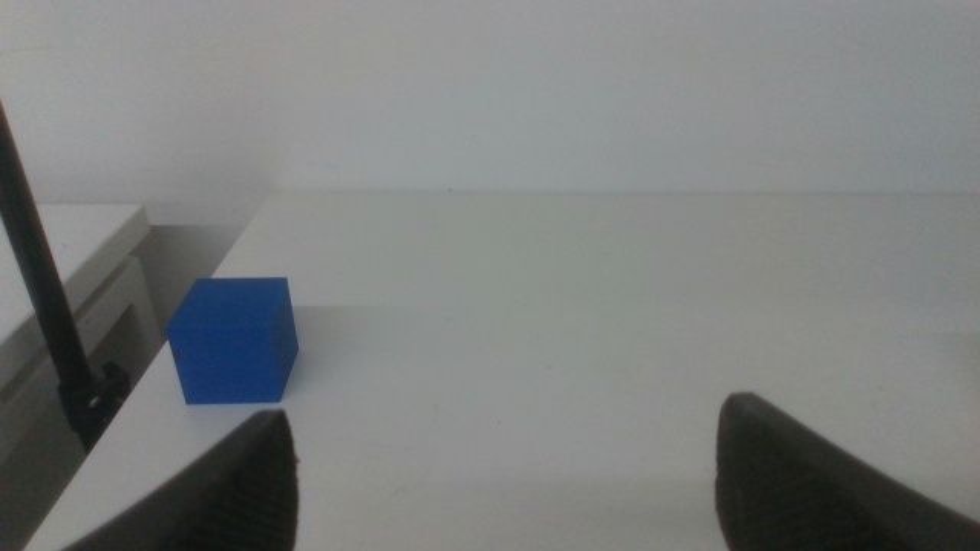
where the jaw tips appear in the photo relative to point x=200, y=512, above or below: above
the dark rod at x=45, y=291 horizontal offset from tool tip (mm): left: 286
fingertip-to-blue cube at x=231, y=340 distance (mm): 283
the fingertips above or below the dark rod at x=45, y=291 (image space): below
